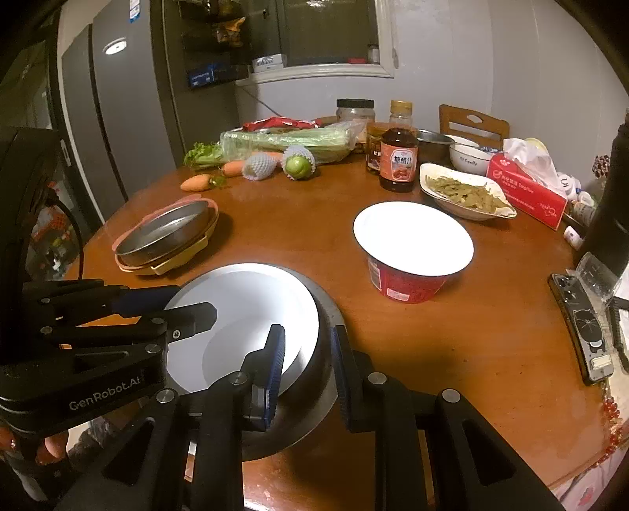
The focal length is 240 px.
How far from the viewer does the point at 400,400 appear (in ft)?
0.215

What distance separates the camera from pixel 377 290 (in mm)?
220

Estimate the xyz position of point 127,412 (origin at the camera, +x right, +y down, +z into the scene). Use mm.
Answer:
(-140, 110, 121)

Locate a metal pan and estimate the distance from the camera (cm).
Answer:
(165, 236), 20.9 cm

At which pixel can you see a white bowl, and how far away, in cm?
[244, 299], 17.6 cm

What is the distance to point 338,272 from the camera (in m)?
0.241

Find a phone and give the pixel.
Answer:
(582, 326)

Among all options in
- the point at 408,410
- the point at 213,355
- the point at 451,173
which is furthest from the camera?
the point at 451,173

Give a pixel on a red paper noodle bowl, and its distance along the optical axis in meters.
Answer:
(409, 275), 0.162 meters

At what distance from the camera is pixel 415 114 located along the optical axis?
1092 mm

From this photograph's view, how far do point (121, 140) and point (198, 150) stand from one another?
2.547ft

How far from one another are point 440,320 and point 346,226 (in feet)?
0.543

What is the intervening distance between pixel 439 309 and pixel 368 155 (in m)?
0.336

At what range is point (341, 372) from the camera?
85mm

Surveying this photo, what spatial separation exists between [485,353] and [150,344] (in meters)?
0.230

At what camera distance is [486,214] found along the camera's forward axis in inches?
10.43

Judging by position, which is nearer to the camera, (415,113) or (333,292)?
(333,292)

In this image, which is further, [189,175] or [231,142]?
[189,175]

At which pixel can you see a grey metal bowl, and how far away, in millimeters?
(326, 315), 149 millimeters

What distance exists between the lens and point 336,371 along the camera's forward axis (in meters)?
0.093

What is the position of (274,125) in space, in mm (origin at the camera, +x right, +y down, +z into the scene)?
(-85, -330, 484)

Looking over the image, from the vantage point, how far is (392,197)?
1.163ft
